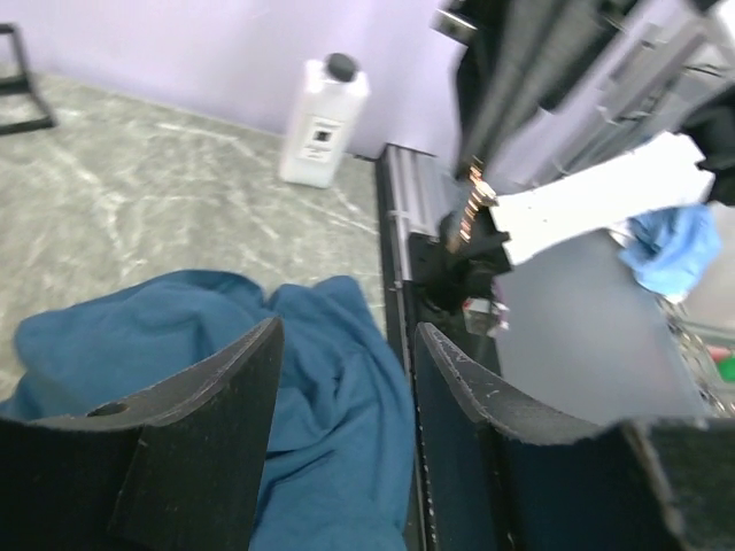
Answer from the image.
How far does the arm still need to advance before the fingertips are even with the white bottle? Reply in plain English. About 40.1 cm along the axis.
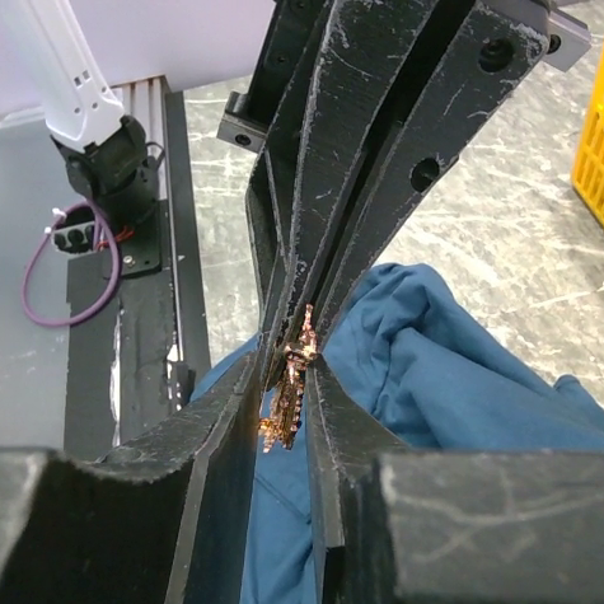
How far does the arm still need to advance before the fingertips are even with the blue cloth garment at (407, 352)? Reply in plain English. About 16.6 cm along the axis.
